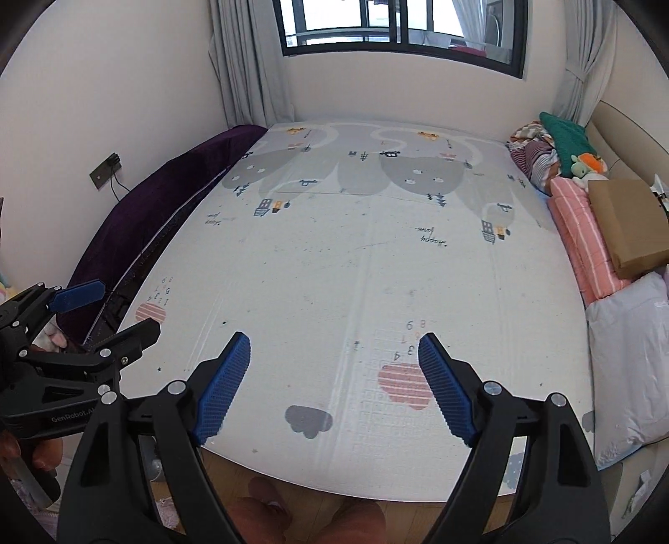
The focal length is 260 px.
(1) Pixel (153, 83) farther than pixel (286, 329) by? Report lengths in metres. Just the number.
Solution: 0.190
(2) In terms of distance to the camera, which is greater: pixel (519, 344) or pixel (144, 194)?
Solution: pixel (144, 194)
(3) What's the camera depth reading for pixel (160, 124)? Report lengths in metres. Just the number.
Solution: 0.983
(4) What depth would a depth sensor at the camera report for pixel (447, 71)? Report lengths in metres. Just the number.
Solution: 1.065
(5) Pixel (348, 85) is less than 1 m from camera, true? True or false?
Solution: False.
